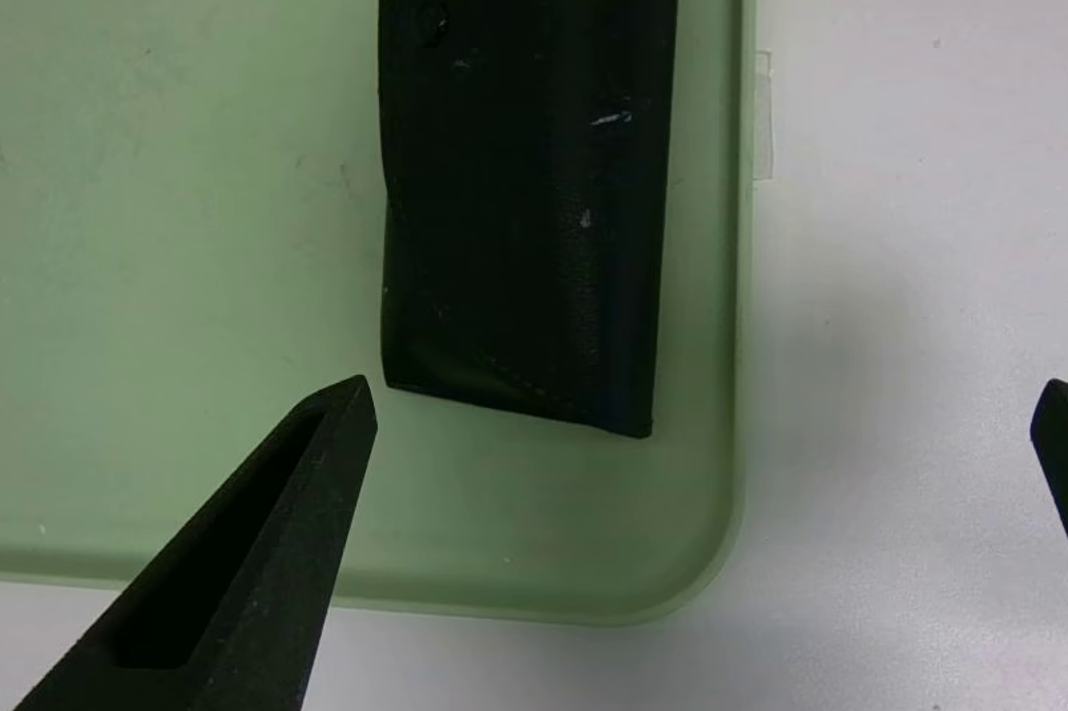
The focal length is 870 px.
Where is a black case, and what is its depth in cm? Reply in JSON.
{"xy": [522, 44], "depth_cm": 17.9}
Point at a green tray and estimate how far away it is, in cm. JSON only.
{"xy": [79, 177], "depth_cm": 24.7}
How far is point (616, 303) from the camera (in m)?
0.183
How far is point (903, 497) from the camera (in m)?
0.209
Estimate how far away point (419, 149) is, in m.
0.192
